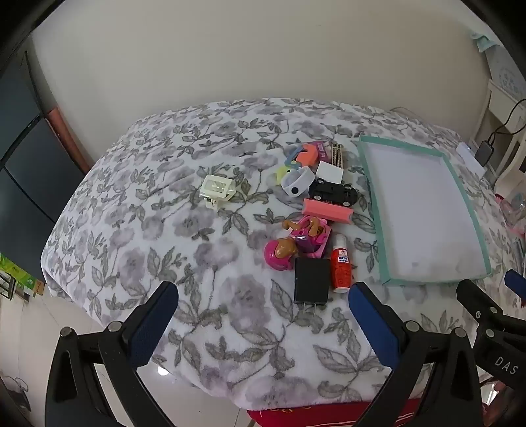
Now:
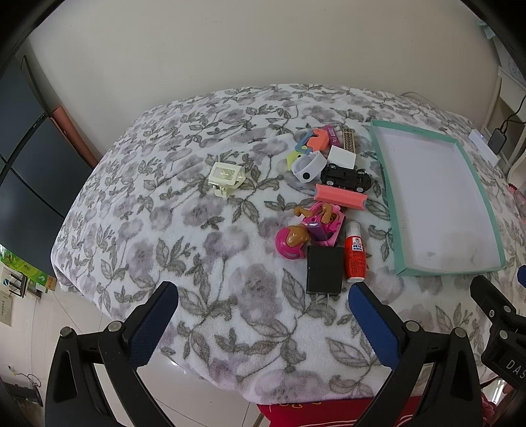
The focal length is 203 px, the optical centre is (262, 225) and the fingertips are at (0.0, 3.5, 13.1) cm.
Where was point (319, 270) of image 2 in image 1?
[306, 280]
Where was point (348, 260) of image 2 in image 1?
[334, 272]
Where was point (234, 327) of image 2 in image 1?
[224, 335]
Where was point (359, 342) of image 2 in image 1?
[346, 349]
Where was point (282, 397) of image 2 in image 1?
[273, 402]
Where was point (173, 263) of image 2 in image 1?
[164, 273]
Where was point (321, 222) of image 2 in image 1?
[308, 235]
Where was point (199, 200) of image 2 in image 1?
[190, 211]
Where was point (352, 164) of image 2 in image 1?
[340, 179]
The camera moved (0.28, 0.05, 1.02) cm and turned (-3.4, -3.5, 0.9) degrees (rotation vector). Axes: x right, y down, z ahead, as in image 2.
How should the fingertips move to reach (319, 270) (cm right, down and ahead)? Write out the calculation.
In image 1: (306, 280)
Lens distortion: small
With the camera's turn undone = (306, 280) rotated by (3.4, 3.5, -0.9) degrees = (319, 267)
Disparity in y = 267 - 270 = -3 px, too small to triangulate
Depth ~ 20.9 cm
Right of the camera ~ 6.1 cm
Down from the camera ~ 4.8 cm
Offset = (right, down, depth) - fingertips = (6.1, 4.8, 20.9) - (0.0, 3.5, 13.1) = (6.1, 1.3, 7.8) cm
Would closing now pinch that exact spot? no
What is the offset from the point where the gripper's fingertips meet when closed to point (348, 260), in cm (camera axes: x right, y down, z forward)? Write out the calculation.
In image 1: (334, 272)
Lens distortion: small
With the camera's turn undone = (334, 272) rotated by (3.4, 3.5, -0.9) degrees = (348, 259)
Disparity in y = 259 - 260 = -1 px, too small to triangulate
Depth ~ 21.7 cm
Right of the camera ~ 10.0 cm
Down from the camera ~ 4.1 cm
Offset = (right, down, depth) - fingertips = (10.0, 4.1, 21.7) - (0.0, 3.5, 13.1) = (10.0, 0.6, 8.6) cm
Would closing now pinch that exact spot? no
